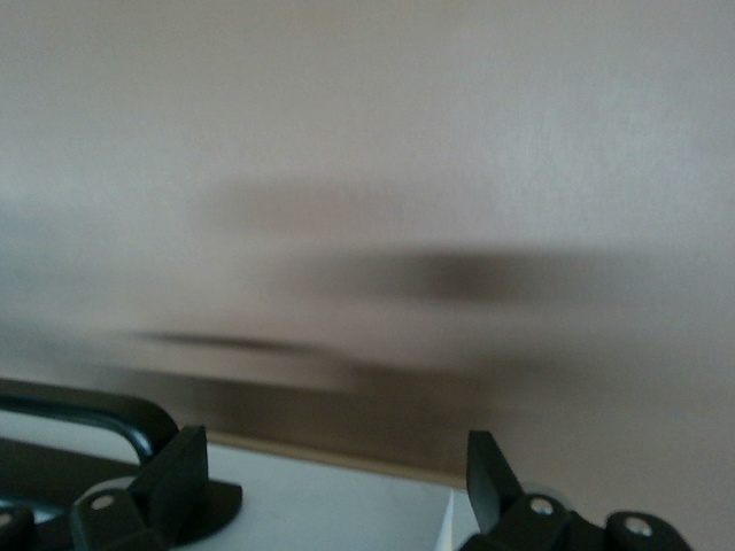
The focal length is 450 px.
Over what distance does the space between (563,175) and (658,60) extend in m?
0.065

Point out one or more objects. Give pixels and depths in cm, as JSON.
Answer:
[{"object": "handle", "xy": [103, 418], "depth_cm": 18.9}, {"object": "panel", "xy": [332, 504], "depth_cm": 24.3}]

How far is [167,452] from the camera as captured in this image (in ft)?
0.426

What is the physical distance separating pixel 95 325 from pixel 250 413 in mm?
152

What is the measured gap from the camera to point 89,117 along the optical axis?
1.068 ft

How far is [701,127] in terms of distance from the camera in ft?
0.675

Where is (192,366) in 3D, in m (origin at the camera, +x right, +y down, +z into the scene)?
(-0.130, 0.066, 0.324)

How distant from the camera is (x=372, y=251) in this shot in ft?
0.876

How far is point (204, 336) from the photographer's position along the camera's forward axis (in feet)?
1.040

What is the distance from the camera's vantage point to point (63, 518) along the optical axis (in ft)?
0.340

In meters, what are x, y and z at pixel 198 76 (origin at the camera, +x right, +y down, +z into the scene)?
(-0.113, -0.132, 0.291)

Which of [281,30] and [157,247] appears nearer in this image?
[281,30]

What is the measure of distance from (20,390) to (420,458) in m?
0.215

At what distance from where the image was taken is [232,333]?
30.9 centimetres

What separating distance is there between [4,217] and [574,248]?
43.7cm

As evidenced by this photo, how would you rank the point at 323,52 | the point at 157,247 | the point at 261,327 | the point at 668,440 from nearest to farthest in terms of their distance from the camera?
the point at 668,440
the point at 323,52
the point at 261,327
the point at 157,247

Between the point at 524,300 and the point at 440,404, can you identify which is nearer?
the point at 524,300

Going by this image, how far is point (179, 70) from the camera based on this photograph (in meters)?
0.295
